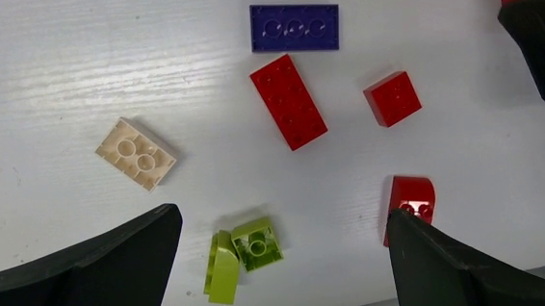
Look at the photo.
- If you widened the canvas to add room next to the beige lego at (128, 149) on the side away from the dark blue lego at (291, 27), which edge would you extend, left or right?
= left
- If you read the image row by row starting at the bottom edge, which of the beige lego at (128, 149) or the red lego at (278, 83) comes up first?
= the beige lego
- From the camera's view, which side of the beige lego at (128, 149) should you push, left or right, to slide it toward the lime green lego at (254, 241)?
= left
